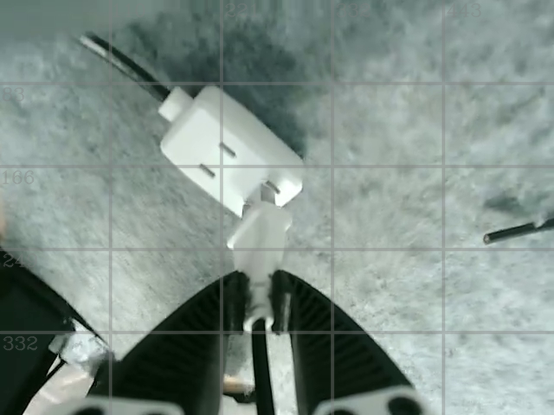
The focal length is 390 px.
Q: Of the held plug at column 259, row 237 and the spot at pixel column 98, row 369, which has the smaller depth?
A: It looks like the held plug at column 259, row 237 is nearer.
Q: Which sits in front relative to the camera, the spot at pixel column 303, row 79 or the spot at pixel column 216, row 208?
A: The spot at pixel column 303, row 79 is in front.
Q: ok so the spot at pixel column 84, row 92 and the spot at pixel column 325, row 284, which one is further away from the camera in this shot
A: The spot at pixel column 325, row 284 lies farther out.
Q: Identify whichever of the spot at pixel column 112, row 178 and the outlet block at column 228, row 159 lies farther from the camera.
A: Farther: the spot at pixel column 112, row 178
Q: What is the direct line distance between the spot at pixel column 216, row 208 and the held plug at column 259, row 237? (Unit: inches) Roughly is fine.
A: The distance is about 2 in.
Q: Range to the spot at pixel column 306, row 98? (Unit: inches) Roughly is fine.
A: That's 6 in.
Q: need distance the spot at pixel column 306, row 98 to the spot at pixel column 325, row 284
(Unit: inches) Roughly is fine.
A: Somewhere around 4 in.
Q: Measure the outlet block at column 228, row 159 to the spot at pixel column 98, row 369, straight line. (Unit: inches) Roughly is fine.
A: Around 8 in.
